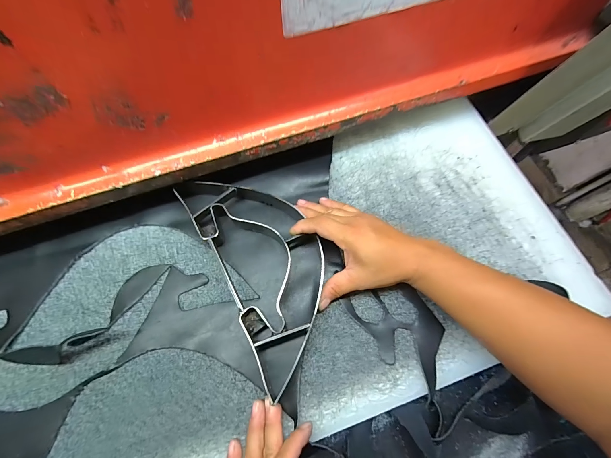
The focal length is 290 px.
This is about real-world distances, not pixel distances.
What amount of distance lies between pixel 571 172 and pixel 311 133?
1.557 metres

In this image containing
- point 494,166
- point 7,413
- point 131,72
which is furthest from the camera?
point 494,166

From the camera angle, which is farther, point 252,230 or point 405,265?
point 252,230

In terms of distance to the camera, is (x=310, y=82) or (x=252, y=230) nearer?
(x=310, y=82)

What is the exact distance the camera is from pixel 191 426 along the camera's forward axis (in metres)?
0.292

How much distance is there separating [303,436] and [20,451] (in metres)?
0.281

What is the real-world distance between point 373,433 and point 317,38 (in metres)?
0.430

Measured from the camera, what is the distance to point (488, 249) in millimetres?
362

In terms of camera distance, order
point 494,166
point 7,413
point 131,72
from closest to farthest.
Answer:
point 131,72
point 7,413
point 494,166

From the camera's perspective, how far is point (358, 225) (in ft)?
1.005

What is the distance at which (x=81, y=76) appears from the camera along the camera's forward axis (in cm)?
22.7

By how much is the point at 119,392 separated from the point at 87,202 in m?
0.209

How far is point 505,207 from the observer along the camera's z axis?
1.260 ft

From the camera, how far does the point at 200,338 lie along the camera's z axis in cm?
32.1

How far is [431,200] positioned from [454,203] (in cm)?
3.0

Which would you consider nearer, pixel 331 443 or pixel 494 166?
pixel 331 443

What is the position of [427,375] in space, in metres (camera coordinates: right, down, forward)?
(0.132, 0.158, 0.309)

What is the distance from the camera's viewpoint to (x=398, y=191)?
0.391 metres

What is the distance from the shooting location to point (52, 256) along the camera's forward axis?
364 mm

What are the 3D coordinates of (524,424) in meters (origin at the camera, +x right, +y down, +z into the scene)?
(0.241, 0.215, 0.316)

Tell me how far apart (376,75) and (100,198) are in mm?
348

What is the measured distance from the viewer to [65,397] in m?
0.298

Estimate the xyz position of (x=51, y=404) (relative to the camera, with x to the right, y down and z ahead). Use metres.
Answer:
(-0.261, 0.180, 0.295)
